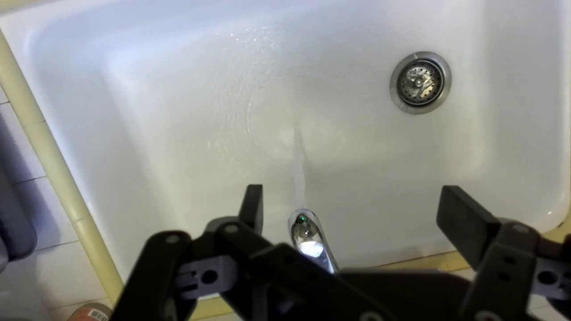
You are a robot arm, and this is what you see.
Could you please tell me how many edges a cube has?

Twelve edges

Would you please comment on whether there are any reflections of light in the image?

Yes, there are bright reflections on the faucet and some glints on the wet basin.

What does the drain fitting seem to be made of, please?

It seems to be made of shiny metal.

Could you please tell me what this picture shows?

It is a view looking down past a robot's dark gripper at a basin, with a shiny faucet at the near side, a round drain, and pale yellow edging around it.

Which is the far one, the spot at x=199, y=247 or the spot at x=284, y=103?

The spot at x=284, y=103

Could you figure out which of the white sink at x=169, y=111 and the chrome spout at x=308, y=234 is farther away?

The white sink

